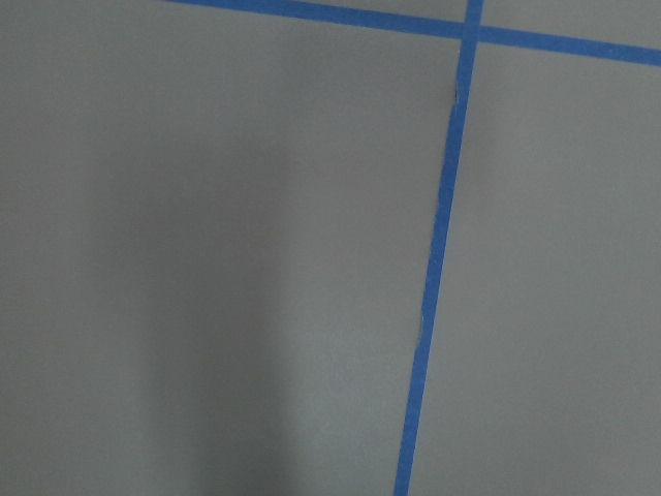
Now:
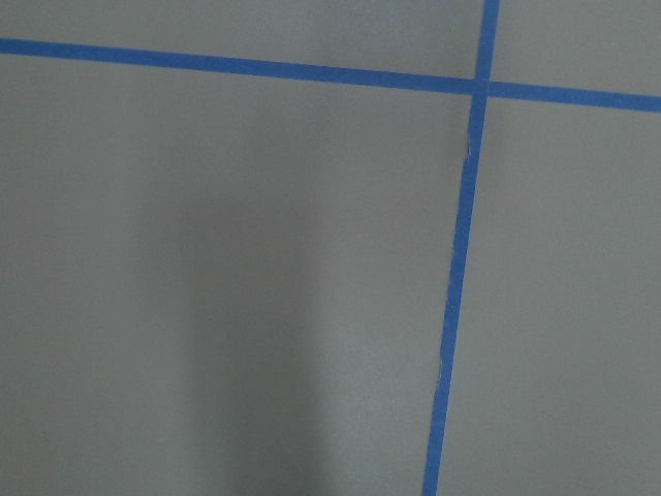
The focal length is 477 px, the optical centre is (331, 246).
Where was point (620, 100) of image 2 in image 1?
[611, 50]
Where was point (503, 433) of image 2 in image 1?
[483, 391]
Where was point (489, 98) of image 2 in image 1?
[479, 43]
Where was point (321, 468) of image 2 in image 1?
[297, 428]
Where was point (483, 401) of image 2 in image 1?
[464, 359]
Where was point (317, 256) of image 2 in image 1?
[296, 207]
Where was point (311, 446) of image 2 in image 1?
[287, 405]
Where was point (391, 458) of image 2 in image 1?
[369, 417]
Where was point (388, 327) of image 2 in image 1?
[369, 282]
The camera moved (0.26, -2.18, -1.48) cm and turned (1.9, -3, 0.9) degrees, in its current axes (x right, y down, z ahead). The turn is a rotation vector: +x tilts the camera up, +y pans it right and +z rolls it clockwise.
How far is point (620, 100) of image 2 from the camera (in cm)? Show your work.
In image 1: (611, 50)
Lens distortion: small
Without the rotation = (611, 50) rotated by (-1.9, 3, -0.9) degrees = (639, 58)
Parallax in y = 58 - 100 = -42 px
Pixels from centre = 58 - 246 = -188 px
Depth = (focal length * move down - pixels from centre * move ahead) / parallax = (477 * (-2.18) - (-188) * (-1.48)) / (-42) = (-1039.86 - 278.24) / (-42) = -1318.1 / (-42) = 31.4 cm
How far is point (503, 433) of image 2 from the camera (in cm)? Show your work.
In image 1: (483, 391)
Lens distortion: small
Without the rotation = (483, 391) rotated by (-1.9, 3, -0.9) degrees = (515, 409)
Parallax in y = 409 - 433 = -24 px
Pixels from centre = 409 - 246 = 163 px
Depth = (focal length * move down - pixels from centre * move ahead) / parallax = (477 * (-2.18) - 163 * (-1.48)) / (-24) = (-1039.86 - (-241.24)) / (-24) = -798.62 / (-24) = 33.3 cm
